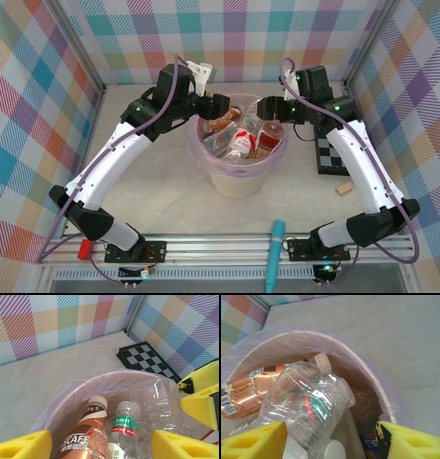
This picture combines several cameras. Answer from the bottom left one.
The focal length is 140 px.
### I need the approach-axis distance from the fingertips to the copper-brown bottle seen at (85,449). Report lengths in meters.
0.036 m

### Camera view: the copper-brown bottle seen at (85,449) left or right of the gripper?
left

